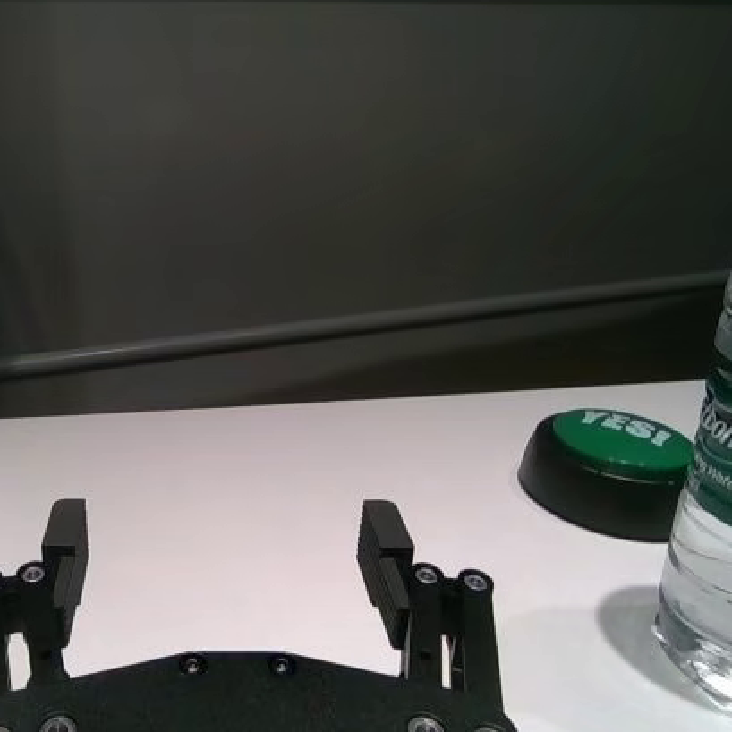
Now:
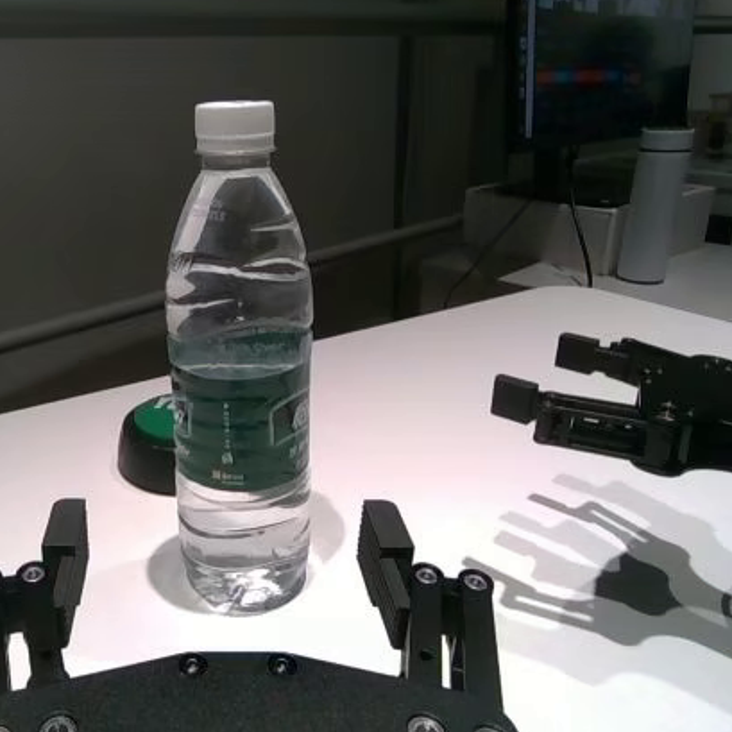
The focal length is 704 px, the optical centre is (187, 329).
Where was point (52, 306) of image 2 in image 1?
[370, 299]
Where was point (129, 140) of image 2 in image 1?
[482, 127]
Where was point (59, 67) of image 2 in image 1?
[420, 42]
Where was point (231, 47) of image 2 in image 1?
[620, 24]
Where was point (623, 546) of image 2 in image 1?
out of view
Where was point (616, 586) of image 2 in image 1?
out of view
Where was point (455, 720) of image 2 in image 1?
on the gripper
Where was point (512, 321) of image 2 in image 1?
out of view
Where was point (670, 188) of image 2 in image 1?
out of view
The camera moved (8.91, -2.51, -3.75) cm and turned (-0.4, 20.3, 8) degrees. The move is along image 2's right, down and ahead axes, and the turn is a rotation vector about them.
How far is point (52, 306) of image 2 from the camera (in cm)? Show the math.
Same point in image 1: (370, 299)
Lens distortion: small
Without the rotation = (370, 299) rotated by (0.4, -20.3, -8) degrees = (111, 288)
Shift in x = 111 − 52 = 59 px
Pixels from centre = 111 − 187 = -76 px
Depth = (focal length × move right − pixels from centre × move ahead) ÷ shift = (704 × 8.91 − (-76) × (-3.75)) ÷ 59 = (6272.64 − 285) ÷ 59 = 5987.64 ÷ 59 = 101.5 cm
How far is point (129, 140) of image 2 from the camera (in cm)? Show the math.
Same point in image 1: (482, 127)
Lens distortion: small
Without the rotation = (482, 127) rotated by (0.4, -20.3, -8) degrees = (190, 116)
Shift in x = 190 − 129 = 61 px
Pixels from centre = 190 − 187 = 3 px
Depth = (focal length × move right − pixels from centre × move ahead) ÷ shift = (704 × 8.91 − 3 × (-3.75)) ÷ 61 = (6272.64 − (-11.25)) ÷ 61 = 6283.89 ÷ 61 = 103.0 cm
